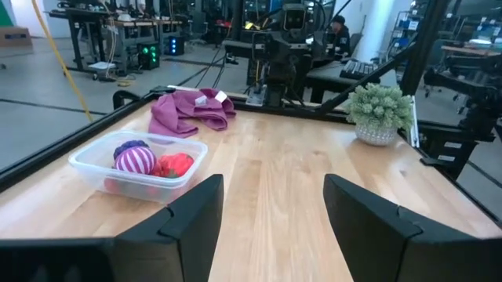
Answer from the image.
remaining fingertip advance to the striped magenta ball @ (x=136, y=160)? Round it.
22 centimeters
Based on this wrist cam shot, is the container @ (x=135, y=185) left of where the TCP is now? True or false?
True
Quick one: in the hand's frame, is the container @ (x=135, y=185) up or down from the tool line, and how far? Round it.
Down 11 centimeters
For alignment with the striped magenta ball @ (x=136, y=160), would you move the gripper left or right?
Left
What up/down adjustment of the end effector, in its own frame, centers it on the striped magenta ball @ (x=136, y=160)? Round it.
Down 8 centimeters
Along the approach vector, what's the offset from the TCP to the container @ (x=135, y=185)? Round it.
20 centimeters
